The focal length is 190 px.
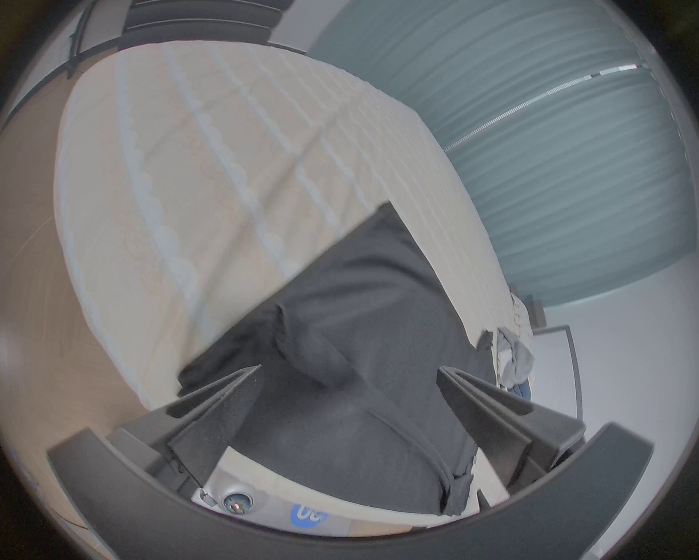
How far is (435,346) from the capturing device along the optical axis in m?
0.257

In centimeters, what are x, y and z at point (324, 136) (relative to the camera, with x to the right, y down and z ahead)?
(-3.5, -21.0, 23.3)

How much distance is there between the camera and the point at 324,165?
8.56 inches

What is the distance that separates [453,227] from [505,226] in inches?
47.37

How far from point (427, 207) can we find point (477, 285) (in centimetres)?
31.6

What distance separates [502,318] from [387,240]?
2.889ft

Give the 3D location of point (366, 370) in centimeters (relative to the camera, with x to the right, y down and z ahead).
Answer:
(1.8, 8.5, 16.9)

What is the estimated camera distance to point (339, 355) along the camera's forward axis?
0.155 meters

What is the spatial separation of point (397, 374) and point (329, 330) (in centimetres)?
10.0

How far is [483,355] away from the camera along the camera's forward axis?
0.399 m

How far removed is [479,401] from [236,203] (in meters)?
0.199

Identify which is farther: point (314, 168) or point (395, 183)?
point (395, 183)

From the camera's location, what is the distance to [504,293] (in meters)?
0.934

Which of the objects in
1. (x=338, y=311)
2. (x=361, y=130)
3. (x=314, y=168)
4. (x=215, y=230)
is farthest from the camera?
(x=361, y=130)

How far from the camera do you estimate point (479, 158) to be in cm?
102.9

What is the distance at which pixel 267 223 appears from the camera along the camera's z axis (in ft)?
0.501

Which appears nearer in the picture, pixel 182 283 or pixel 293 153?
pixel 182 283

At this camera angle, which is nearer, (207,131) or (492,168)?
(207,131)

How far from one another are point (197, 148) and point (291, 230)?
12.0 cm

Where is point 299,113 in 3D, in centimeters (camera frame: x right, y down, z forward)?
(-7.2, -24.6, 21.6)

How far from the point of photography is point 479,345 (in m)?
0.403

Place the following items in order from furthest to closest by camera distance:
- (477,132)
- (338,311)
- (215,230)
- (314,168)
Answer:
1. (477,132)
2. (314,168)
3. (338,311)
4. (215,230)

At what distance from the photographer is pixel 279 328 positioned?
133mm
